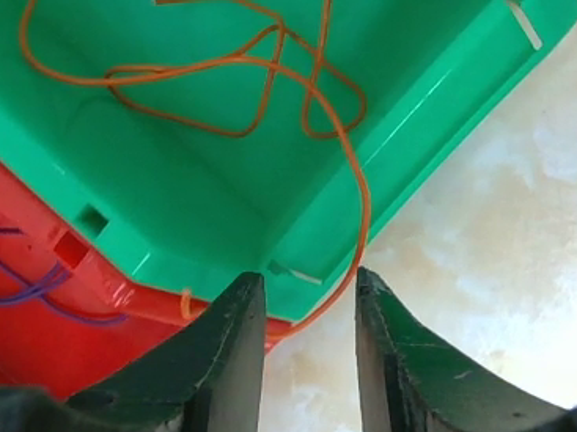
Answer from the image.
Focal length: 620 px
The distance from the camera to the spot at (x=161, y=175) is 18.0 centimetres.
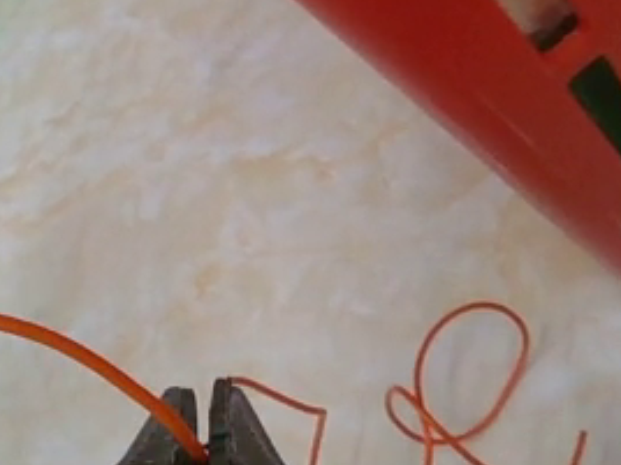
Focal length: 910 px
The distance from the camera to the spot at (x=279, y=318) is 31.9 centimetres.
